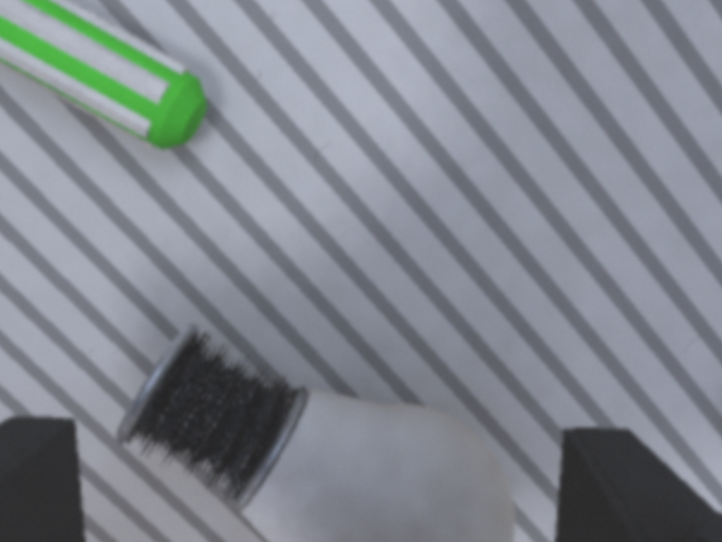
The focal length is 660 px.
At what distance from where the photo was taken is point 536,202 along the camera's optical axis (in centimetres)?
13.4

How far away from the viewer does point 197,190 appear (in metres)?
0.137

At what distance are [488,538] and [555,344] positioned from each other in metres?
0.047

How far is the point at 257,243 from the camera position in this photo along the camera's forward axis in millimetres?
139

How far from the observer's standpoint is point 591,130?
13.1 centimetres

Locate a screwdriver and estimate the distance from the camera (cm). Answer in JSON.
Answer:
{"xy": [15, 20], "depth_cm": 11.6}

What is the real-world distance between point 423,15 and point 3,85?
8.3 cm

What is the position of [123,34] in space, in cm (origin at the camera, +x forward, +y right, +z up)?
(12.1, -4.2, 4.2)

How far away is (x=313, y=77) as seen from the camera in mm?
131

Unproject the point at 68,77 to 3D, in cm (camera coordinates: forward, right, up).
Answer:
(11.9, -5.1, 3.3)

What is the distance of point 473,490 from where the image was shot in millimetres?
112

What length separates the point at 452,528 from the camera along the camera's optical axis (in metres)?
0.107

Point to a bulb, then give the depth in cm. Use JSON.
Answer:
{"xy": [341, 490], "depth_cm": 11.0}

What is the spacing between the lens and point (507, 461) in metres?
0.148
